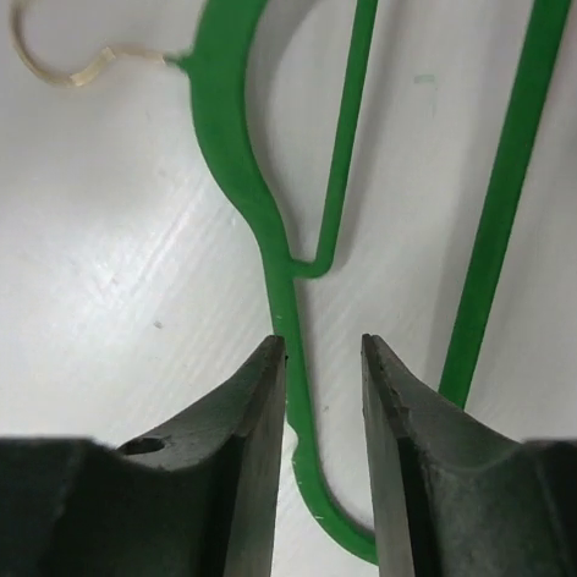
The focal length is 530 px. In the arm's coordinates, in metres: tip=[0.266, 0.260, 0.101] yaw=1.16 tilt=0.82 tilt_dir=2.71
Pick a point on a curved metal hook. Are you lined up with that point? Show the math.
Curved metal hook: pixel (113, 51)
Spot straight below the gripper: (322, 308)
Error right in the image ~ -0.089 m
Error up in the image ~ 0.111 m
Image right, in the arm's axes = (cos(yaw), sin(yaw)) = (cos(1.16), sin(1.16)) = (0.399, 0.917)
Image up, in the arm's axes = (-sin(yaw), cos(yaw)) = (-0.917, 0.399)
Move = error right * image right + error up * image up = -0.089 * (0.399, 0.917) + 0.111 * (-0.917, 0.399) = (-0.137, -0.037) m
Target = tip + move = (0.266, 0.260) + (-0.137, -0.037) = (0.129, 0.223) m
Distance to move = sqrt((-0.137)**2 + (-0.037)**2) = 0.142 m
Lined up (within 0.02 m)? 0.142 >= 0.02, so no
